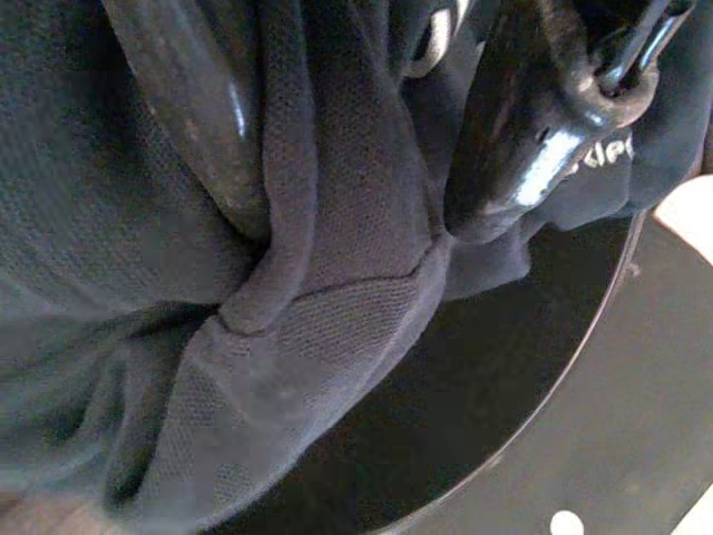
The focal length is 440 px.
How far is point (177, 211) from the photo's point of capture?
0.209 feet

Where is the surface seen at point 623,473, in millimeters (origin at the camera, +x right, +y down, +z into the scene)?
(157, 121, 258)

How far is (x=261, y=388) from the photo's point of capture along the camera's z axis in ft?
0.259

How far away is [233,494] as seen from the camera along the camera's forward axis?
0.294 feet

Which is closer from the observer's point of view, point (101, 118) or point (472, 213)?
point (101, 118)

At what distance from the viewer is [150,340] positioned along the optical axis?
0.082m

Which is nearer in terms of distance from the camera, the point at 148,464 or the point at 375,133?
the point at 375,133

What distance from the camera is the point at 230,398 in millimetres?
82

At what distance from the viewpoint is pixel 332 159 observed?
0.214 feet

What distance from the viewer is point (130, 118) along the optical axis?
6.2 cm

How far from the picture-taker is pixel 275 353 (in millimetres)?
75

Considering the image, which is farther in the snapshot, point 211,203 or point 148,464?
point 148,464

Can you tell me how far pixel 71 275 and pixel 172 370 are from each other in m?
0.026

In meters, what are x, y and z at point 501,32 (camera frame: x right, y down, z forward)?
(0.022, -0.035, 0.066)

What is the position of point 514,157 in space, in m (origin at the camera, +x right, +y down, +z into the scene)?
(0.025, -0.018, 0.069)

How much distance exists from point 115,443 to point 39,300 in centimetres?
4.2

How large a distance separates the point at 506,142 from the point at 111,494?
0.107 m

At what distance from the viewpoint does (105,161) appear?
6.0cm

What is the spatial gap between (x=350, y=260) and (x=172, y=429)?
51 mm
